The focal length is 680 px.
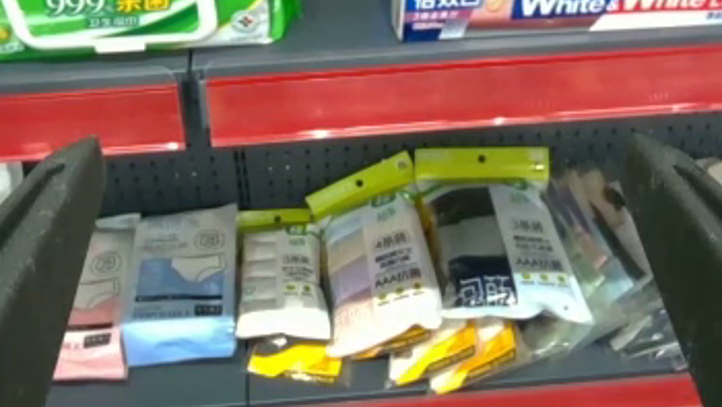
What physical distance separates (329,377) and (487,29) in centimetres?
42.3

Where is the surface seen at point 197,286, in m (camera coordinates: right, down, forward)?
(-0.181, 0.092, 0.732)

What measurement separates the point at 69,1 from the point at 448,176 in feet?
1.69

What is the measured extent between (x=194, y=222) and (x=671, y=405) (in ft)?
1.80

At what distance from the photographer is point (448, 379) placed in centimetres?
68.7

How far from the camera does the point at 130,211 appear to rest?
0.80 meters

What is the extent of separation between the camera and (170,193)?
795 mm

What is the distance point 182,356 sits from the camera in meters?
0.71

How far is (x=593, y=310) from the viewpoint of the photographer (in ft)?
2.28

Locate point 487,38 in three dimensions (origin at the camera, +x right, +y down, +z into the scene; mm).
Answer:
(77, -101, 420)

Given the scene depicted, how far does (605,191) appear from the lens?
0.83 meters

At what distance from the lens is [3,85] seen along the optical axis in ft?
1.24

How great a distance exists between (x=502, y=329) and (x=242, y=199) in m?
0.34

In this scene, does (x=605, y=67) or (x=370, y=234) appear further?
(x=370, y=234)

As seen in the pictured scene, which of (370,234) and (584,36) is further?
(370,234)

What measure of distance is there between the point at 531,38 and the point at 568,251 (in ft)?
1.23

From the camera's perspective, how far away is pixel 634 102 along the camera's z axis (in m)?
0.43

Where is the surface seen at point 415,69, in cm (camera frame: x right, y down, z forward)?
(3.2, -7.9, 40.3)

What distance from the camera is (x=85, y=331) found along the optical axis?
69.6 cm

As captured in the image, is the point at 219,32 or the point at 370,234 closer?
the point at 219,32

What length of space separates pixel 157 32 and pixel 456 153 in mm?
480
